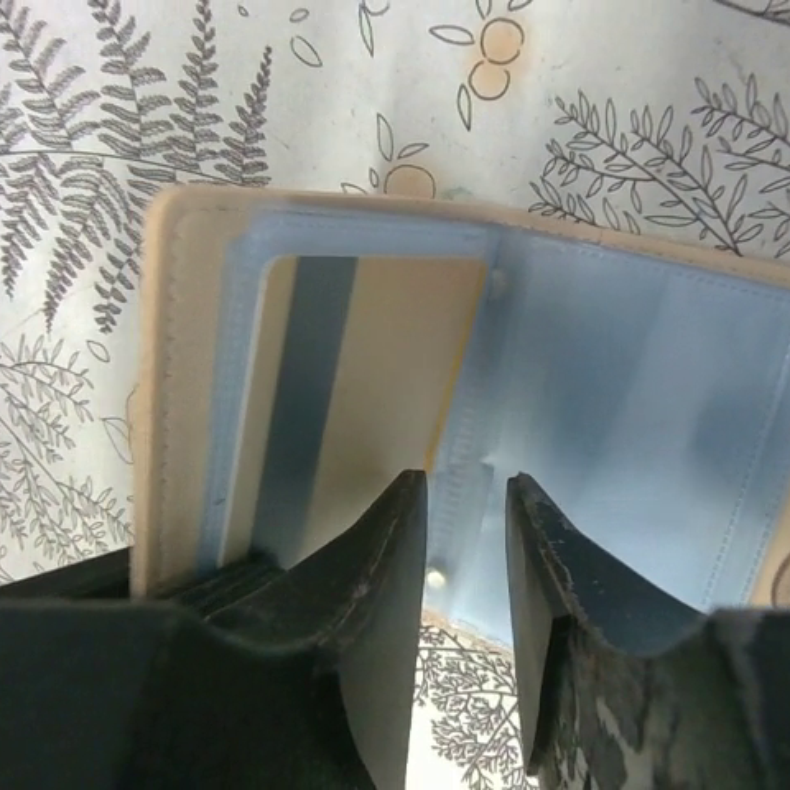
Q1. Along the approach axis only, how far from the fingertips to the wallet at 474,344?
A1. 3.3 centimeters

